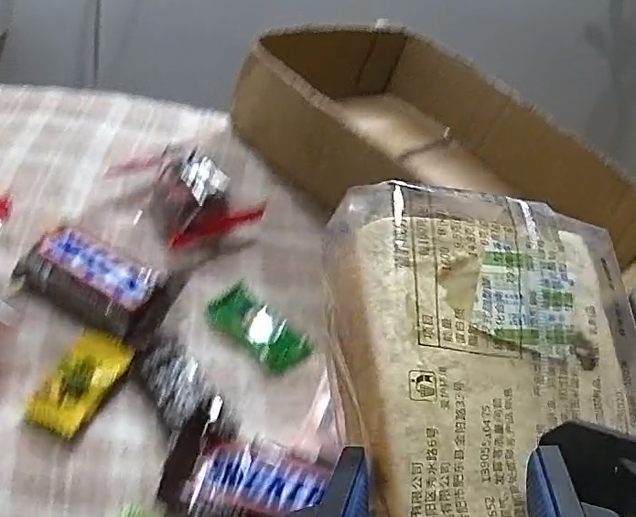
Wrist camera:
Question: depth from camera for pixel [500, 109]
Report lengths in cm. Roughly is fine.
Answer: 39 cm

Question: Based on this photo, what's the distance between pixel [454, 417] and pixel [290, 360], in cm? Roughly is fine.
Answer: 13 cm

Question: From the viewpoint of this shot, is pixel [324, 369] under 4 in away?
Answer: no

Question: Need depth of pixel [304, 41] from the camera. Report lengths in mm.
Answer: 354 mm

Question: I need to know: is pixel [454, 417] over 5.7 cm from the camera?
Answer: yes

